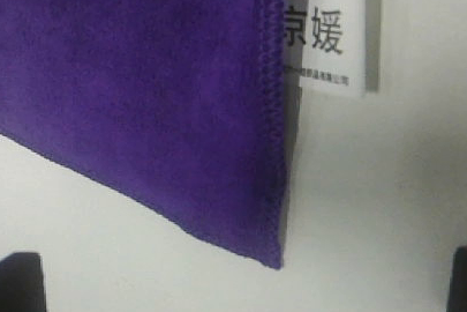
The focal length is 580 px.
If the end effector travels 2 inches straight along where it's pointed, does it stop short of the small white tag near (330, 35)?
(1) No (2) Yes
1

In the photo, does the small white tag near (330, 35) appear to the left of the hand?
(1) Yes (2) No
2

